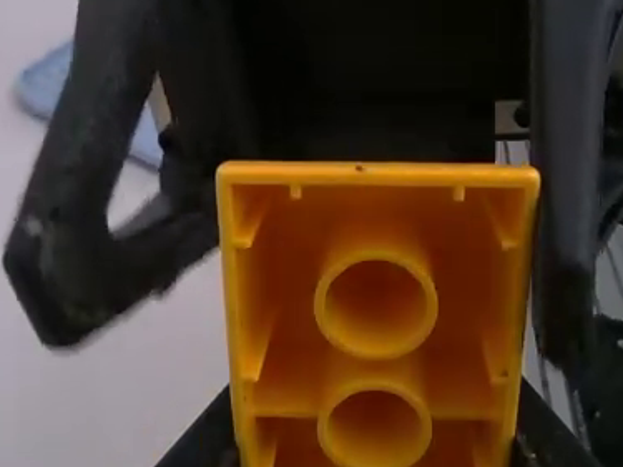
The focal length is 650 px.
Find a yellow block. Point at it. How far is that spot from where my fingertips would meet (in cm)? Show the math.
Where the fingertips would meet: at (379, 409), depth ≈ 9.5 cm
Yellow block: at (374, 276), depth ≈ 7.4 cm
Forward = object depth − fingertip depth = 7.4 − 9.5 = -2.1 cm
Right of the fingertips ≈ -0.1 cm
Down from the fingertips ≈ -2.3 cm
Total distance = √(forward² + right² + down²) = √((-2.1)² + (-0.1)² + (-2.3)²) = 3.1 cm
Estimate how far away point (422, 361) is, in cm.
7.5
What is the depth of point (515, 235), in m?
0.067
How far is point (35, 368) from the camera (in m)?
0.344
